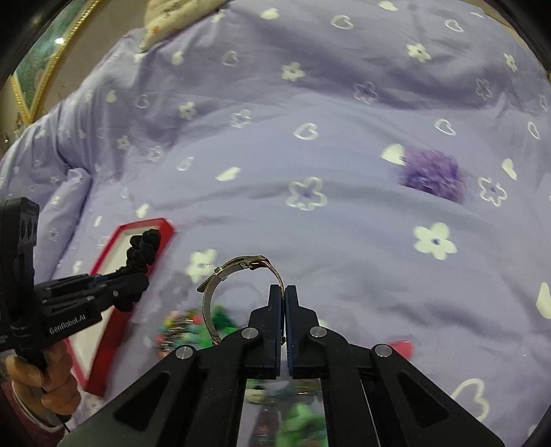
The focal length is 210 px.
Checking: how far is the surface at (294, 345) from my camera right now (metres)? 0.08 metres
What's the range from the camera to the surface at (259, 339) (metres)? 0.08 metres
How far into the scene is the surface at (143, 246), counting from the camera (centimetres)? 18 centimetres
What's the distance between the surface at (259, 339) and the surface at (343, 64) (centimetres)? 40 centimetres
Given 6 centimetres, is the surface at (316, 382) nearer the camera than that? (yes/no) No
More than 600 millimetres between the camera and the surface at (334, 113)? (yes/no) No
